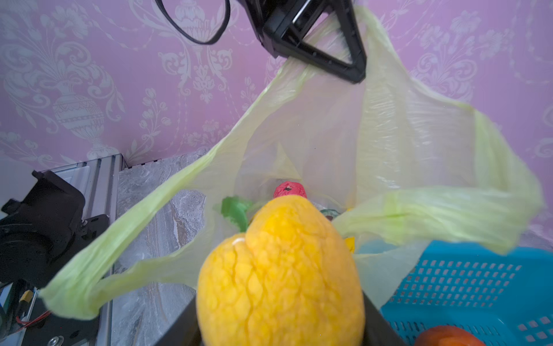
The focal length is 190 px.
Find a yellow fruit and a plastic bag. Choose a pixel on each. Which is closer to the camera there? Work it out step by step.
Yellow fruit: at (281, 293), depth ≈ 5.6 cm
Plastic bag: at (388, 150), depth ≈ 17.9 cm
Compare the depths: 5.6 < 17.9
Answer: yellow fruit
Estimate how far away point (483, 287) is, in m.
0.257
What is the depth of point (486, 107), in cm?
42.2
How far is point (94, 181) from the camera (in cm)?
44.6
